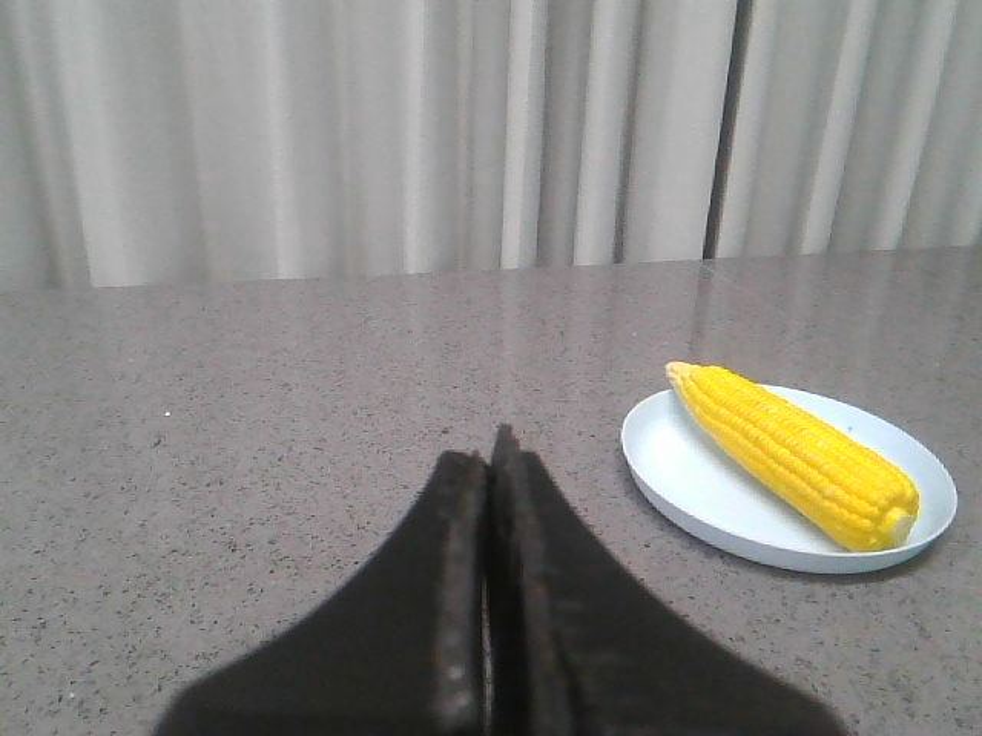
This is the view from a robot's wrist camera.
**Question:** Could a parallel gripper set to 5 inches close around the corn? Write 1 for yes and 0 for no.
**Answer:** 1

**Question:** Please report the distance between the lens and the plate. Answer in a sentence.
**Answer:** In camera coordinates, the plate has a depth of 17.7 inches.

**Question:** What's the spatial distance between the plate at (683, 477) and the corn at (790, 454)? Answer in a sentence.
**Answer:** A string stretched from the plate to the corn would measure 2.5 inches.

